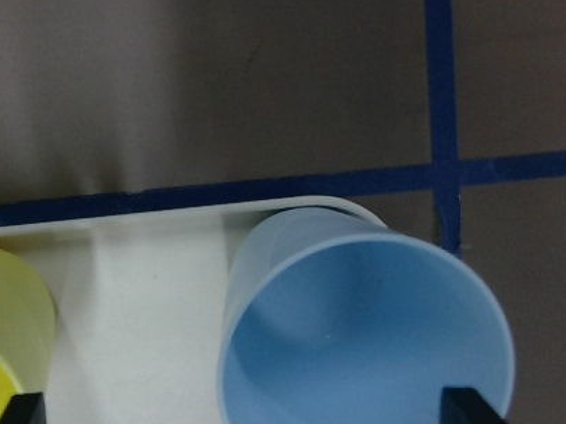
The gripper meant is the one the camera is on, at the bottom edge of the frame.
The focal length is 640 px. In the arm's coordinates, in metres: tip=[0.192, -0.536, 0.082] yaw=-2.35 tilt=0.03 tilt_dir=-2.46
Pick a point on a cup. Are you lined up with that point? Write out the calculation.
Cup: at (366, 371)
Spot straight below the gripper: (234, 384)
Offset right in the image ≈ 0.049 m
Offset up in the image ≈ -0.017 m, after correcting for the viewing angle (in raw pixels, the point is above the landing spot)
Image right, in the arm's axes = (cos(yaw), sin(yaw)) = (cos(-2.35), sin(-2.35)) = (-0.703, -0.711)
Image up, in the arm's axes = (-sin(yaw), cos(yaw)) = (0.711, -0.703)
Move = offset right × image right + offset up × image up = 0.049 × (-0.703, -0.711) + (-0.017) × (0.711, -0.703) = (-0.047, -0.023) m
Goal = tip + move = (0.192, -0.536) + (-0.047, -0.023) = (0.145, -0.559) m
Distance to move = √((-0.047)² + (-0.023)²) = 0.052 m
Lined up (within 0.02 m)? 0.052 ≥ 0.02, so no
